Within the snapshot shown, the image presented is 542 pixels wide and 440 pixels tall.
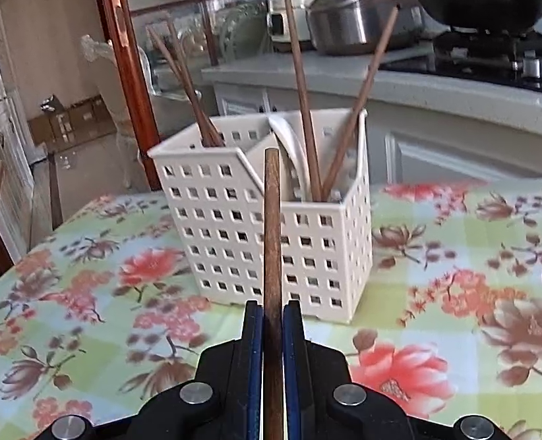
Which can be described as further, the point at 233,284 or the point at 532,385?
the point at 233,284

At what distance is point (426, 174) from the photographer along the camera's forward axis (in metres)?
0.701

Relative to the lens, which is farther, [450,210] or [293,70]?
[293,70]

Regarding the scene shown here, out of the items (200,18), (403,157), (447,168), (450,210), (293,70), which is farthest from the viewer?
(200,18)

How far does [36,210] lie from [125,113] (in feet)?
3.873

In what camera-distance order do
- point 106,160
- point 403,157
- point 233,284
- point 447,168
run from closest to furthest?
point 233,284 → point 447,168 → point 403,157 → point 106,160

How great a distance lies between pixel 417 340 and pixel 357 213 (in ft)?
0.346

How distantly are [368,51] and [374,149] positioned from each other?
38.6 cm

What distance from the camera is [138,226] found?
0.533m

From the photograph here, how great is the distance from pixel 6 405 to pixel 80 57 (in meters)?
5.987

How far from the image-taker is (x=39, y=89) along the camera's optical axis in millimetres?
4867

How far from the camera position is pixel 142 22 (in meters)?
1.337

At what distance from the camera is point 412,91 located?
0.620m

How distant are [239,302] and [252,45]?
1.522 m

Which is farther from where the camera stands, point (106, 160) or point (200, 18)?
point (106, 160)

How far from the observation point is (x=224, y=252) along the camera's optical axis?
32.2 centimetres

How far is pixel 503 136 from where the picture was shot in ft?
1.704

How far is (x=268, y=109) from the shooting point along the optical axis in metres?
1.113

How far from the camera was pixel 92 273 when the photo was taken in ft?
1.468

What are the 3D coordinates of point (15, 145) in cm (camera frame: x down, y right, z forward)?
(-60.0, -208.6, 281.8)

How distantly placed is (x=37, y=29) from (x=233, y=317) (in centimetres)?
594.4

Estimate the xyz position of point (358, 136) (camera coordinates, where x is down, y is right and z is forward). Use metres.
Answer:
(-0.062, 0.064, 0.290)

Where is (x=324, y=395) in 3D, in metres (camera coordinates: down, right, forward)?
(0.038, 0.011, 0.082)
